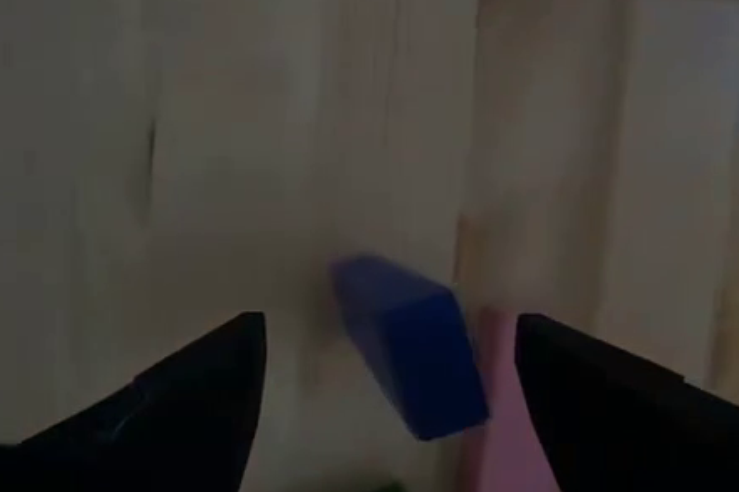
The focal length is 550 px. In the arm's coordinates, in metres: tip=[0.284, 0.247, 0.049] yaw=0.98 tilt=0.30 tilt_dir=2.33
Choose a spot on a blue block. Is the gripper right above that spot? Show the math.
Blue block: at (403, 318)
Where the gripper would land: (395, 331)
Gap right in the image ≈ 0.000 m
Gap up in the image ≈ 0.004 m
Image right, in the arm's axes = (cos(yaw), sin(yaw)) = (cos(0.98), sin(0.98)) = (0.557, 0.830)
Image up, in the arm's axes = (-sin(yaw), cos(yaw)) = (-0.830, 0.557)
Move = gap right * image right + gap up * image up = 0.000 * (0.557, 0.830) + 0.004 * (-0.830, 0.557) = (-0.003, 0.002) m
Goal = tip + move = (0.284, 0.247) + (-0.003, 0.002) = (0.281, 0.249) m
Length of the move = sqrt((-0.003)^2 + 0.002^2) = 0.004 m
Lined up (within 0.02 m)? 0.004 < 0.02, so yes
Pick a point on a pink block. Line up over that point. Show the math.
Pink block: at (508, 486)
Where the gripper would land: (395, 331)
Gap right in the image ≈ 0.047 m
Gap up in the image ≈ -0.067 m
Image right, in the arm's axes = (cos(yaw), sin(yaw)) = (cos(0.98), sin(0.98)) = (0.557, 0.830)
Image up, in the arm's axes = (-sin(yaw), cos(yaw)) = (-0.830, 0.557)
Move = gap right * image right + gap up * image up = 0.047 * (0.557, 0.830) + (-0.067) * (-0.830, 0.557) = (0.082, 0.002) m
Goal = tip + move = (0.284, 0.247) + (0.082, 0.002) = (0.366, 0.249) m
Length of the move = sqrt(0.082^2 + 0.002^2) = 0.082 m
Lined up before moving (within 0.02 m)? 0.082 >= 0.02, so no
